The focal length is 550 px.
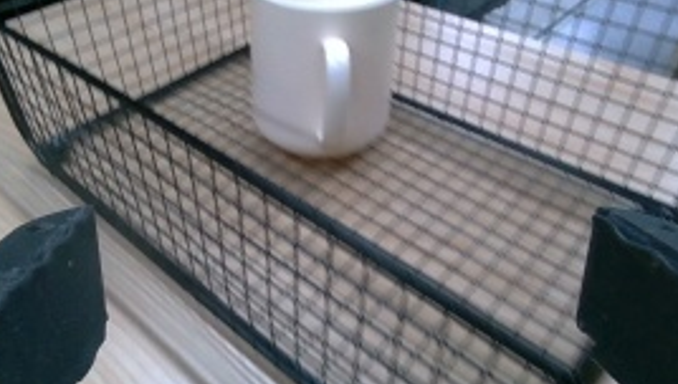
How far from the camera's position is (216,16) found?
0.50m

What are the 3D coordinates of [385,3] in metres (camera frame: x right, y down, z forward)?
(0.023, -0.093, 0.274)

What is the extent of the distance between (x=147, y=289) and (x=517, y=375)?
0.561ft

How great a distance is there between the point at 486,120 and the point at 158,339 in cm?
25.2

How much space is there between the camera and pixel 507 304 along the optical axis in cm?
25.9

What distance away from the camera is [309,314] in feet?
0.83

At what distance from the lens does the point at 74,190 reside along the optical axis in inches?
12.10

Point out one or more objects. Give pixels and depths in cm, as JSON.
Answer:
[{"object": "white mug", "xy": [325, 51], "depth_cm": 26.3}]

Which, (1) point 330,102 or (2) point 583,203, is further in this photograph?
(2) point 583,203

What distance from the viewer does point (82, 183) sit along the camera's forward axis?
1.033 ft

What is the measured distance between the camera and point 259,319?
0.25 metres

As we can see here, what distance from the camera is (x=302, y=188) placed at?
31.8 centimetres

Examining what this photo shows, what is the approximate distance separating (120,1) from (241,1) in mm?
126

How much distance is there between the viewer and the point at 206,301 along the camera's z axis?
0.25 meters

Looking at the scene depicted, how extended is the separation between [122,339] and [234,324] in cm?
5.1

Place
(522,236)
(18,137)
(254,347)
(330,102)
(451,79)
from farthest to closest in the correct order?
1. (451,79)
2. (18,137)
3. (522,236)
4. (330,102)
5. (254,347)

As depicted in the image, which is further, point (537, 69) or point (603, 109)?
point (537, 69)

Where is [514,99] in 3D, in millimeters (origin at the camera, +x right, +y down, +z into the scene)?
(122, -64, 395)
